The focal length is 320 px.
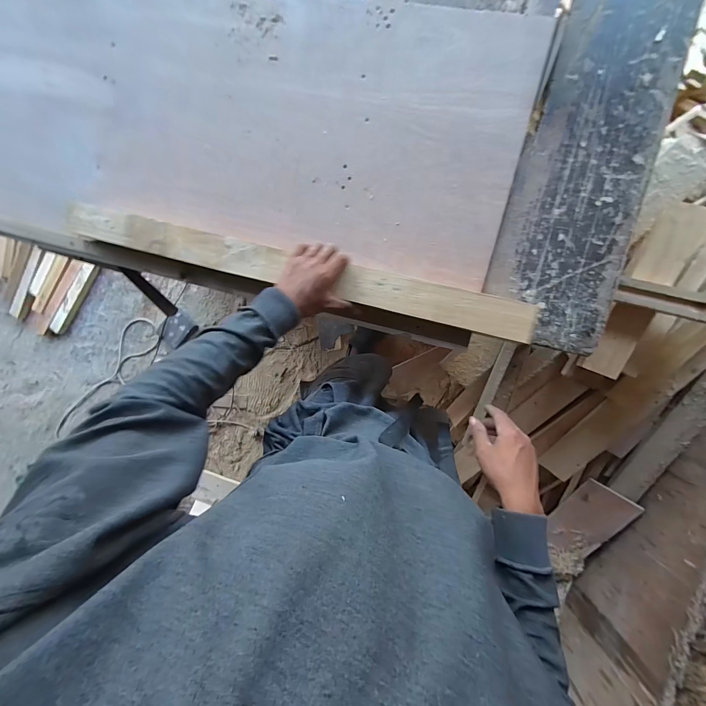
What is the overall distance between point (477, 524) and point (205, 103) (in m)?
0.806

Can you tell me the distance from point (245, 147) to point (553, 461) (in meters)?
1.345

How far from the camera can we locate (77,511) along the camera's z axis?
205 mm

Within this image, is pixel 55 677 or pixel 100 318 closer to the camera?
pixel 55 677

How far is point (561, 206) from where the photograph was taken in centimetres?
52.3

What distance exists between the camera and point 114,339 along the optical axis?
1.696 metres

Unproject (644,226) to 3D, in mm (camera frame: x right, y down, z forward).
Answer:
(850, -369, 926)

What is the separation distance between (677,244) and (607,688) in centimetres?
149.0

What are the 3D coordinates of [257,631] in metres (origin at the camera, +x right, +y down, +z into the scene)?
(-0.044, 0.127, 0.144)

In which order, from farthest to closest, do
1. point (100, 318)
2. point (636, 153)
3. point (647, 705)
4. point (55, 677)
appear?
point (100, 318) → point (647, 705) → point (636, 153) → point (55, 677)

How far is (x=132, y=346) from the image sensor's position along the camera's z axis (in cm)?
168.1

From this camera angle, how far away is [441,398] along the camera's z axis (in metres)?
1.339

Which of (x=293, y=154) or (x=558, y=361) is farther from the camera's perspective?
(x=558, y=361)

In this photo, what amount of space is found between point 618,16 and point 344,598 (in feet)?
2.813

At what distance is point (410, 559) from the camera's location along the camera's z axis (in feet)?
0.752

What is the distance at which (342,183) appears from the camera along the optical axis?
571 mm

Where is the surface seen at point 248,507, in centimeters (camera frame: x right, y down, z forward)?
(-7.6, 11.2, 23.0)

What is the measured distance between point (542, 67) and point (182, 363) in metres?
0.710

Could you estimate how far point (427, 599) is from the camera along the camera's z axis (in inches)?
7.90

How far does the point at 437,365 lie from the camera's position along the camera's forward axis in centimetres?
118.5

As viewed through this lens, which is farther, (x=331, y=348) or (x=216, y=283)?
(x=331, y=348)

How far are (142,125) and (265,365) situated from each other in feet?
3.414

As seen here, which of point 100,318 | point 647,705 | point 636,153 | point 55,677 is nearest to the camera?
point 55,677
